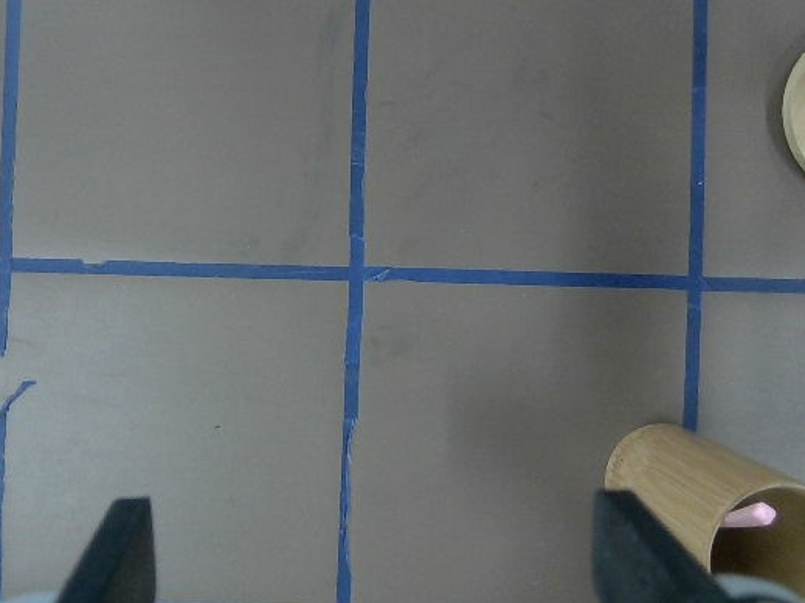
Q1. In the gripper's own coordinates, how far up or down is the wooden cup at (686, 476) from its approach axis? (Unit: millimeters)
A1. Down: 100 millimeters

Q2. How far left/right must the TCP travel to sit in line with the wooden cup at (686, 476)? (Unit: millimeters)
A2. Right: 205 millimeters

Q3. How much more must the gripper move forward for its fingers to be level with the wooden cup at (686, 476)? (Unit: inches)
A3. 9.9 inches

